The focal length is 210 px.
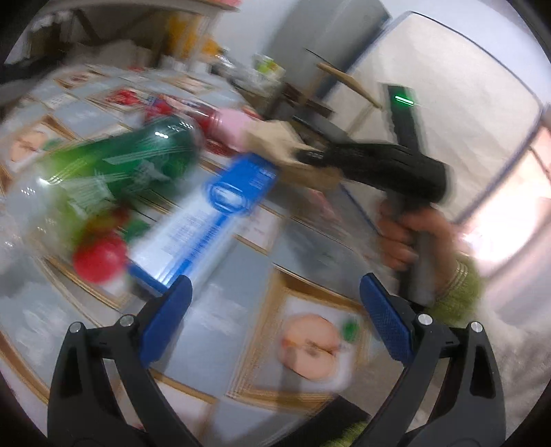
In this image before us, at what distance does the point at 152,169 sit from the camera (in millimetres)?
148

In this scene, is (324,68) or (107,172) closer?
(107,172)

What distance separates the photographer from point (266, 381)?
0.127m

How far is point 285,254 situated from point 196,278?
11.8 centimetres

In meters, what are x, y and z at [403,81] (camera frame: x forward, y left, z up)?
(1.145, -0.974, 1.059)

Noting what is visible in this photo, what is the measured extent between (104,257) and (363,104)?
5.919 feet

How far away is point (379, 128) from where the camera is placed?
1336 millimetres

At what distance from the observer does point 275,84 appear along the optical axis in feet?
4.826

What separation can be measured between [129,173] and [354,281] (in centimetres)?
26.4

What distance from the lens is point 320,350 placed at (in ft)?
0.545

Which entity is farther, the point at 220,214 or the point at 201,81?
the point at 201,81

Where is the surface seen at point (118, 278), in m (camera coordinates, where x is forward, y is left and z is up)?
(0.122, 0.119, -0.045)

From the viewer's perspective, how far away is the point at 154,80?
36.2cm

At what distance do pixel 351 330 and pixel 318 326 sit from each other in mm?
46

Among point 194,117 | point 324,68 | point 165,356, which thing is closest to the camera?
point 165,356

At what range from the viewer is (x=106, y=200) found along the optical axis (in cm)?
11.7

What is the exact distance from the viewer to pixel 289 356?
15.1 cm
